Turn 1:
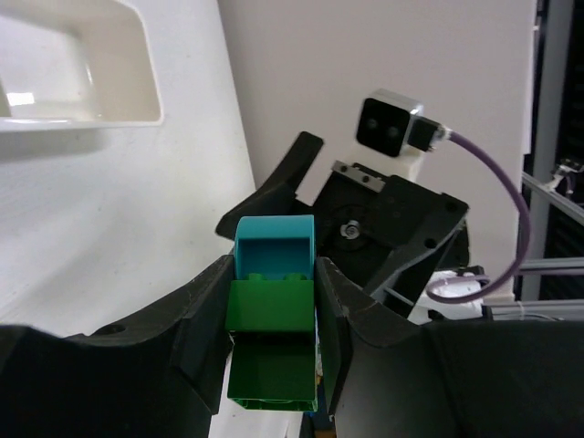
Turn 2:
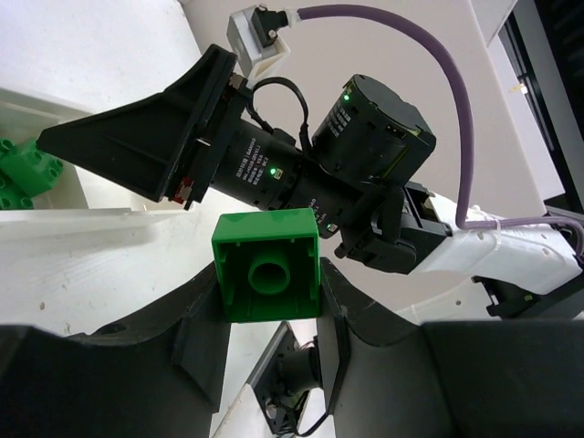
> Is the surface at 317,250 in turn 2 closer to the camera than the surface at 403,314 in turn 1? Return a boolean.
true
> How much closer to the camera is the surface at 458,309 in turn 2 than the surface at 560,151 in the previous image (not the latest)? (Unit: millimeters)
3135 mm
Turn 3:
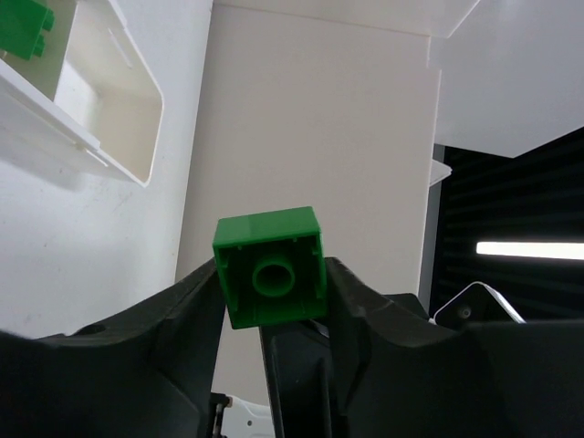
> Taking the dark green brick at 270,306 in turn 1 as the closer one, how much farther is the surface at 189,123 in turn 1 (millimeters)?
365 mm
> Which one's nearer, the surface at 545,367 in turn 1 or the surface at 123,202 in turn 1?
the surface at 545,367 in turn 1
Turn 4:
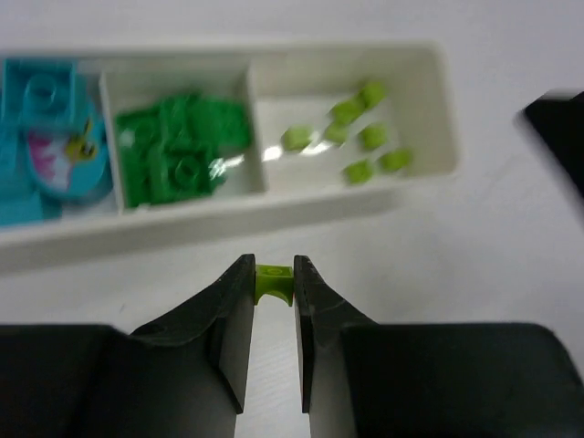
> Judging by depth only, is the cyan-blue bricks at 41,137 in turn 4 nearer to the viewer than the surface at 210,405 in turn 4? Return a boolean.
false
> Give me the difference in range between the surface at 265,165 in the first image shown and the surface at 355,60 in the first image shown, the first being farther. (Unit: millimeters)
104 mm
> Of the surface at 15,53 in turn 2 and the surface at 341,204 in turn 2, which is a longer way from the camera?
the surface at 15,53 in turn 2
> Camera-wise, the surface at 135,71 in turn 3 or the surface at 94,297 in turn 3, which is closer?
the surface at 135,71 in turn 3
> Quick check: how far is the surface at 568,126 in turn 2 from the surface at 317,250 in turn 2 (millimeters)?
4368 mm
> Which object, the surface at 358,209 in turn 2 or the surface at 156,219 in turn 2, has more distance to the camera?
the surface at 156,219 in turn 2
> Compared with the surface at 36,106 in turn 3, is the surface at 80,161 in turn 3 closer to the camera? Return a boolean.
false
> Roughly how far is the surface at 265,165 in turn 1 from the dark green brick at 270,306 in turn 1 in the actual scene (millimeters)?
674 mm
